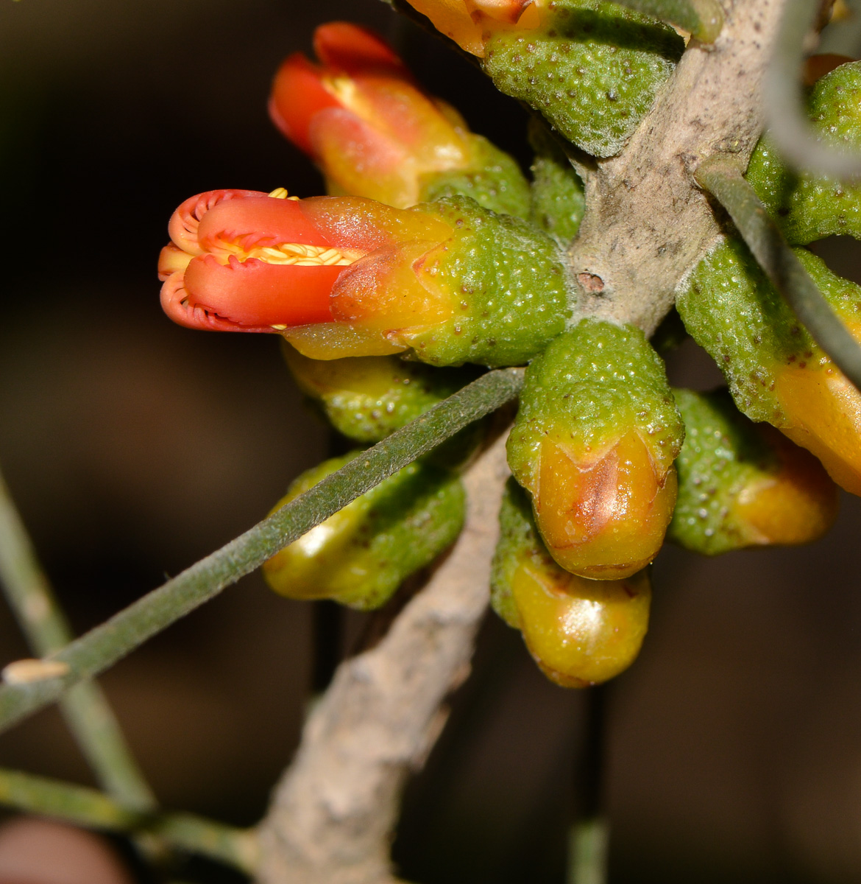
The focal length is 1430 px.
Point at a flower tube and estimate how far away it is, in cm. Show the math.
Location: (367, 278)
Opposite edges: (163, 256), (569, 295)
Size in pixels = sqrt((569 - 163)^2 + (295 - 256)^2) = 408 px
True size: about 1.3 cm
Depth = focal length * true size / size in pixels = 1430 * 1.3 / 408 = 4.6 cm
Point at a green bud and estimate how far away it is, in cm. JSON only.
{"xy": [597, 448], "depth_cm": 4.3}
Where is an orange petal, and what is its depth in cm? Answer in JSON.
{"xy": [260, 292], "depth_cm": 4.4}
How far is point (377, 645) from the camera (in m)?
0.058
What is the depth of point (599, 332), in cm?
4.6
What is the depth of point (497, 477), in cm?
5.2
